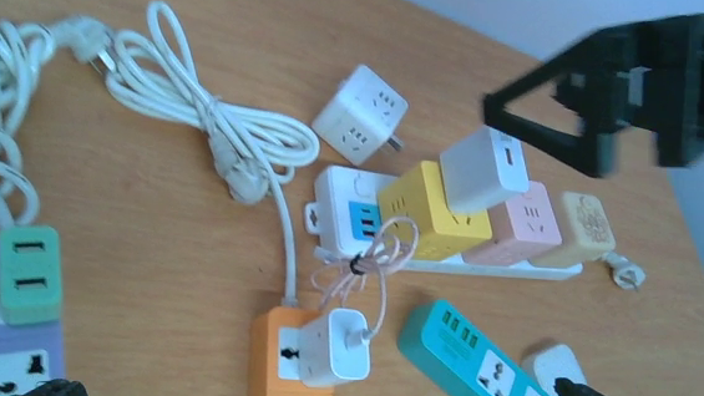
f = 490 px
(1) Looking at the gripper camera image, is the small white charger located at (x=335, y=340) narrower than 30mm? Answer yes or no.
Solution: no
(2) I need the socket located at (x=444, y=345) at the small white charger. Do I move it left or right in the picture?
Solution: left
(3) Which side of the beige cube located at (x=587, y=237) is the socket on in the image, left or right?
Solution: left
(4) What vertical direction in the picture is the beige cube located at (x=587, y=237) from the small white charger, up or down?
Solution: up
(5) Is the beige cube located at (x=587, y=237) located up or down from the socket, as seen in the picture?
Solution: up
